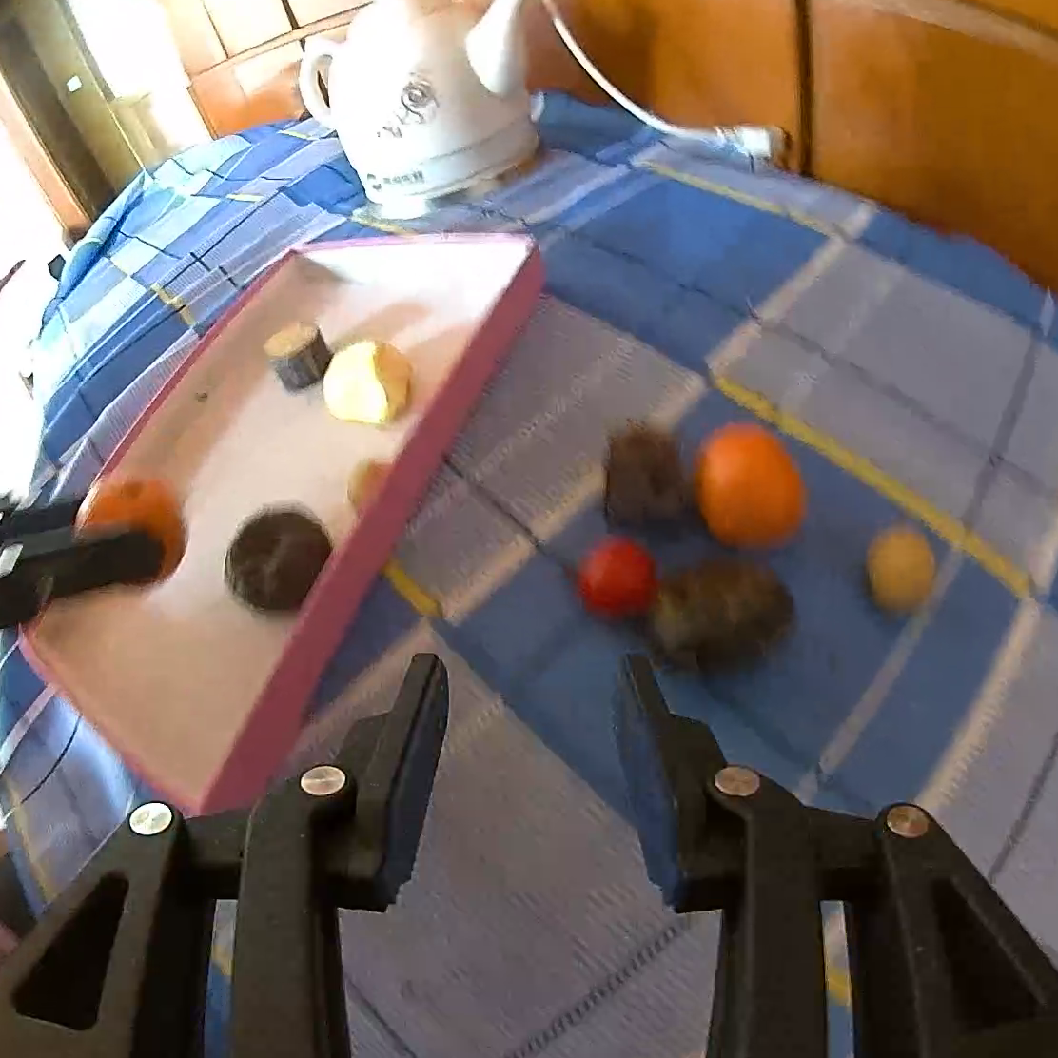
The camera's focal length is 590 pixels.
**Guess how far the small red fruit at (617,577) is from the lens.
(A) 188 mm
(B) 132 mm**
A

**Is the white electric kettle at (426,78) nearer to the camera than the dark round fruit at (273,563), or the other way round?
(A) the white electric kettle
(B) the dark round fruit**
B

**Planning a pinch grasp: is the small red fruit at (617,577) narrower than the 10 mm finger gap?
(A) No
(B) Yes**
A

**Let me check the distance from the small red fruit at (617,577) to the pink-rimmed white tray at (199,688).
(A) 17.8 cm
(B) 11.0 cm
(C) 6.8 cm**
A

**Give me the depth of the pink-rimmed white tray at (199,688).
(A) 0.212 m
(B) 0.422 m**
A

